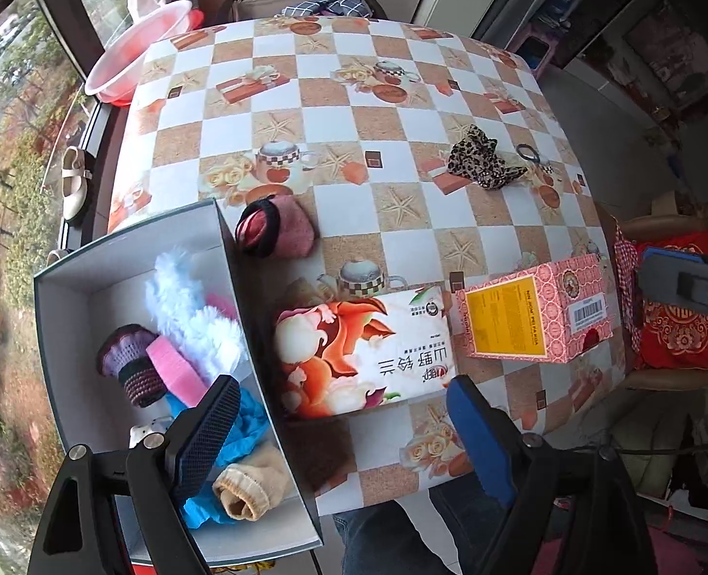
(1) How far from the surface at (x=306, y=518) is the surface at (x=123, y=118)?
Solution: The real-world distance between the surface at (x=123, y=118) and the surface at (x=306, y=518) is approximately 126.3 centimetres.
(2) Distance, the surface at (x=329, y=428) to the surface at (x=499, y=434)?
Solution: The surface at (x=499, y=434) lies at a distance from the surface at (x=329, y=428) of about 23.5 centimetres.
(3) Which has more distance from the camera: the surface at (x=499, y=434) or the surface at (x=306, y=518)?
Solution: Of the surface at (x=306, y=518) and the surface at (x=499, y=434), the more remote from the camera is the surface at (x=306, y=518).
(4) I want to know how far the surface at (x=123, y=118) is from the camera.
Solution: The depth of the surface at (x=123, y=118) is 71.2 centimetres.
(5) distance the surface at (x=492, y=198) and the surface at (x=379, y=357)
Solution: The distance of the surface at (x=492, y=198) from the surface at (x=379, y=357) is about 28.0 centimetres.
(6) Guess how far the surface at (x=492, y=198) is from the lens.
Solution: From where the picture was taken, the surface at (x=492, y=198) is about 36.5 centimetres away.
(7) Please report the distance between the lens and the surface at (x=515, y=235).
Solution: The depth of the surface at (x=515, y=235) is 36.0 centimetres.
